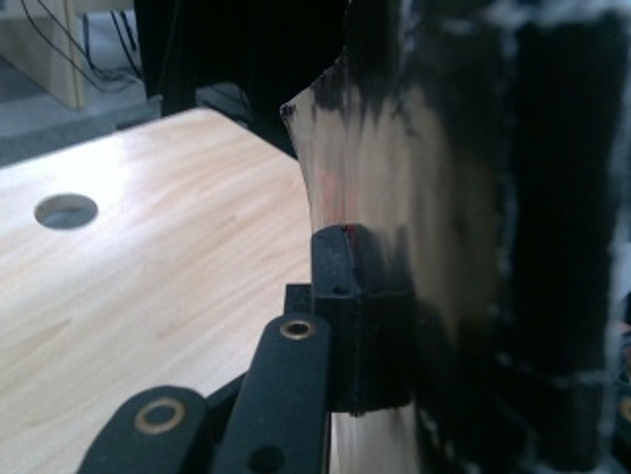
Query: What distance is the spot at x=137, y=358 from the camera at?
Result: Around 11.6 inches.
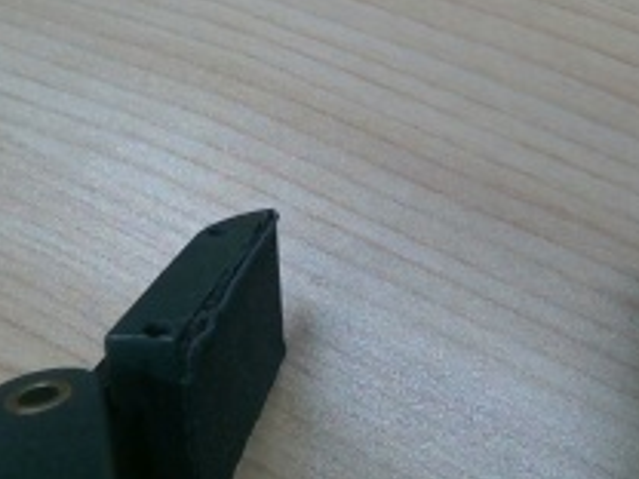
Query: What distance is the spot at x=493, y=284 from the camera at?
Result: Around 4.3 inches.
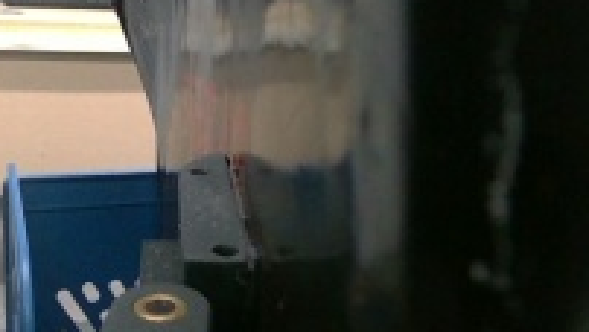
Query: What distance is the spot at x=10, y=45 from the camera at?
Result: Around 50.8 inches.
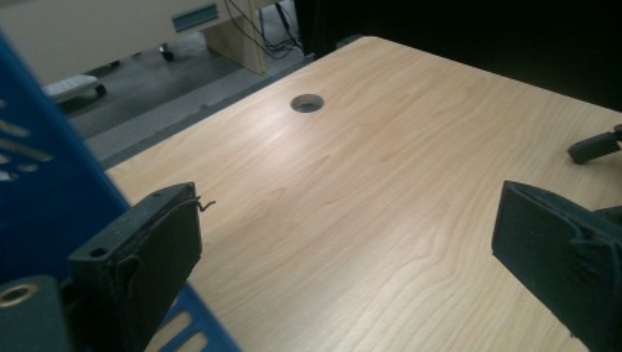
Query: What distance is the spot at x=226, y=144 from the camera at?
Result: Around 16.4 inches.
